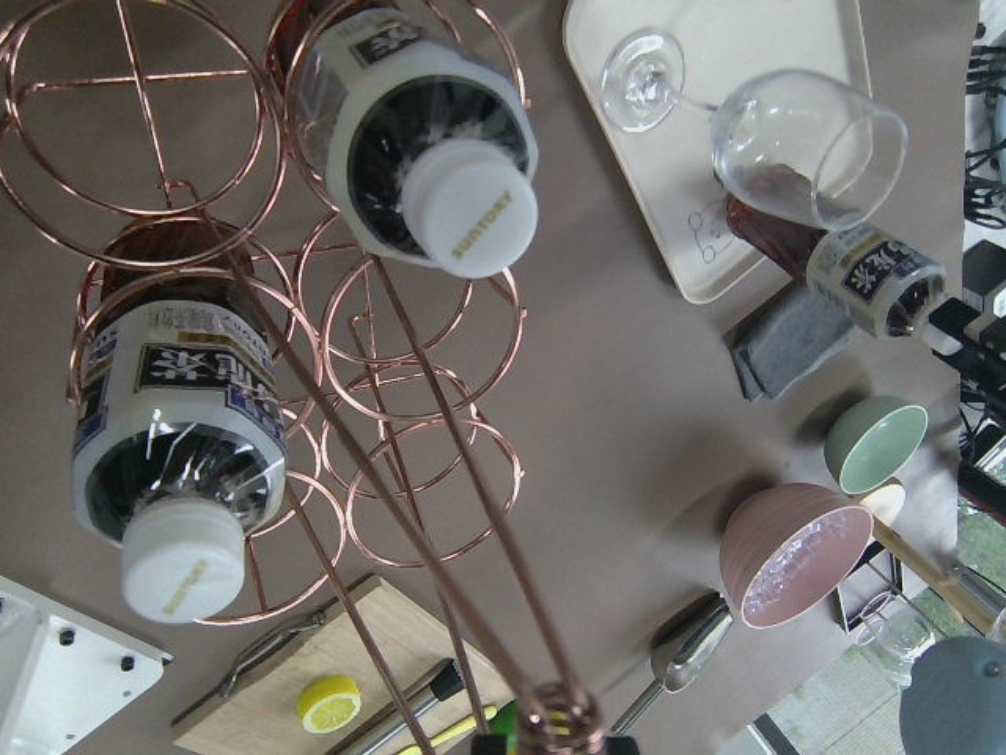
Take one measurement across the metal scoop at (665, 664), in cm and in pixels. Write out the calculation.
Actual size ≈ 6.7 cm
Edge pixels: (650, 653), (690, 682)
Size in the image = √((690 - 650)² + (682 - 653)²) = 49 px
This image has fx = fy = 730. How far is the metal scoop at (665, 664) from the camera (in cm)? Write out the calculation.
Distance = focal length × actual size / size in the image = 730 × 6.7 / 49 = 99.8 cm
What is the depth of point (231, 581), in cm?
20.7
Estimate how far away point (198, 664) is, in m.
0.61
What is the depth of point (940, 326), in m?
0.46
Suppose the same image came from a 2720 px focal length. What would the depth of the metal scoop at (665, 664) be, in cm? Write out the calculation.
Distance = focal length × actual size / size in the image = 2720 × 6.7 / 49 = 371.9 cm
